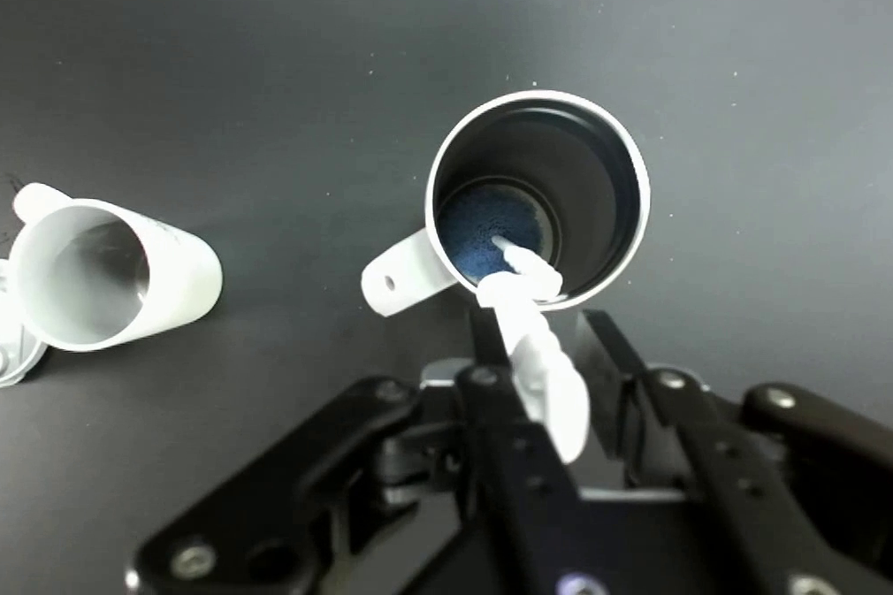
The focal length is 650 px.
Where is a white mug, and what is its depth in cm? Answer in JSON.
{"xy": [115, 278], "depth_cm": 46.0}
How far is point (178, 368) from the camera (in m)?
0.49
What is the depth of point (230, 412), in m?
0.49
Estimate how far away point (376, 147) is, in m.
0.48
